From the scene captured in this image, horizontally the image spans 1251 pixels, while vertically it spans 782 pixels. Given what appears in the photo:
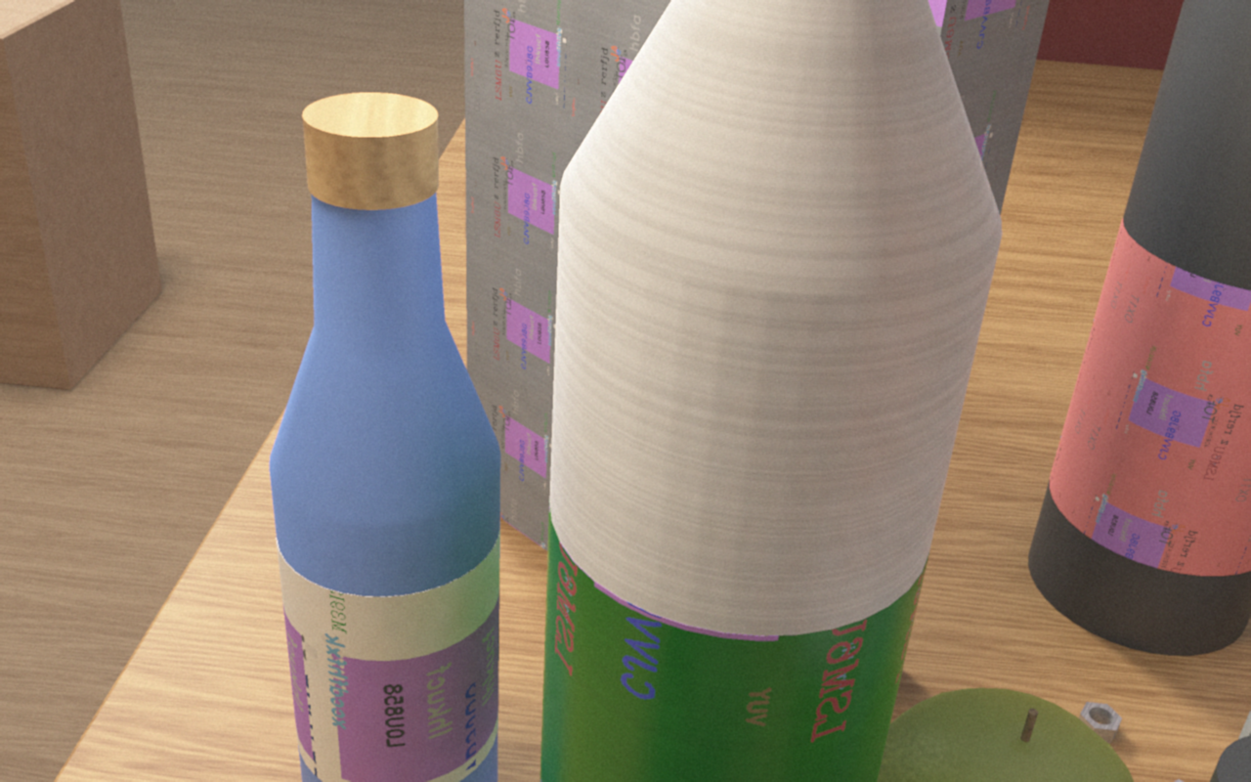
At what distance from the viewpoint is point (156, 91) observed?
127.74 inches

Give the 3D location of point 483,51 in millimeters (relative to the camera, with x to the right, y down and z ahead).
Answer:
(-50, -119, 446)

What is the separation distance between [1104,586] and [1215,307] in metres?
0.123

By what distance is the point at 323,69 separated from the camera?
3475mm

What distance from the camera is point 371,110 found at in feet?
0.947

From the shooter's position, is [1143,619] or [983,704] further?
[1143,619]

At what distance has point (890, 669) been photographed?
0.284 m

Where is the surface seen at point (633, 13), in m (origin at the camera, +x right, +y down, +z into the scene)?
(0.003, -0.116, 0.389)

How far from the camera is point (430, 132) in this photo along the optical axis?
0.284 m

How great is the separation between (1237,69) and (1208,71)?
1.1 centimetres

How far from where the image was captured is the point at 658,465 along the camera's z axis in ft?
0.798

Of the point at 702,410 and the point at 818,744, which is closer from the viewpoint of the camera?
the point at 702,410

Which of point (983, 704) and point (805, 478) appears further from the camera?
point (983, 704)

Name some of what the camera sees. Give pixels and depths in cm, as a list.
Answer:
- nut (1101, 716): 45.7 cm

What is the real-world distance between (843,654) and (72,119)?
1.938m

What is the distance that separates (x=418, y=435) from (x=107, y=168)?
76.69 inches

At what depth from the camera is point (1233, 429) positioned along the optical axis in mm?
438

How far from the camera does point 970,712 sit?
35.5 centimetres
